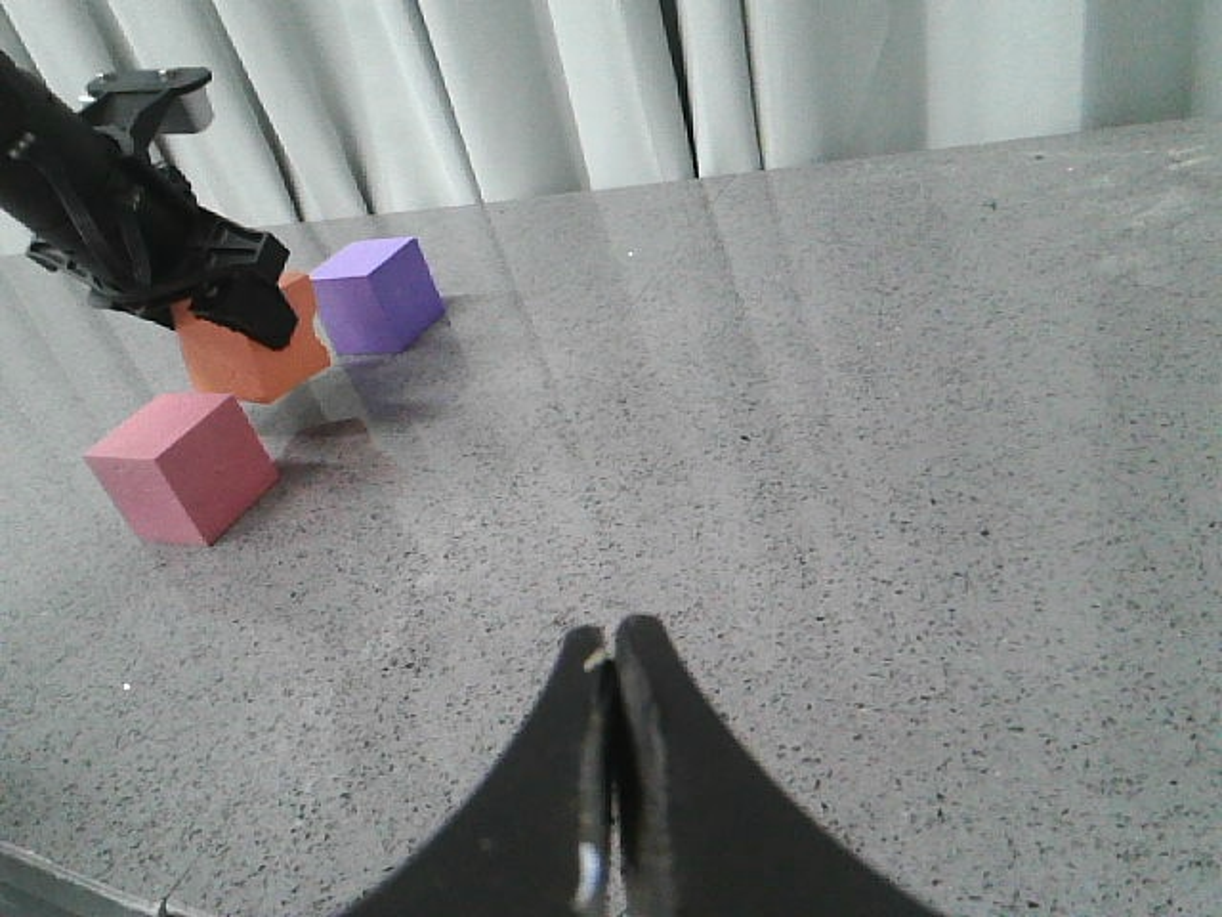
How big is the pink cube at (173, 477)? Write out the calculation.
Actual size ≈ 8.2 cm
Edges: (122, 514), (249, 423)
Size in pixels = √((249 - 122)² + (514 - 423)²) = 156 px
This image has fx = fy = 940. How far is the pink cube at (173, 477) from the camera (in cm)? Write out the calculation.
Depth = focal length · actual size / size in pixels = 940 · 8.2 / 156 = 49.4 cm
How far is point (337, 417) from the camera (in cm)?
58.0
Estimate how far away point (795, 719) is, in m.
0.311
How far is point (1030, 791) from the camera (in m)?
0.270
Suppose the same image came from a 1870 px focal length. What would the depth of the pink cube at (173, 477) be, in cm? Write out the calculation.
Depth = focal length · actual size / size in pixels = 1870 · 8.2 / 156 = 98.3 cm
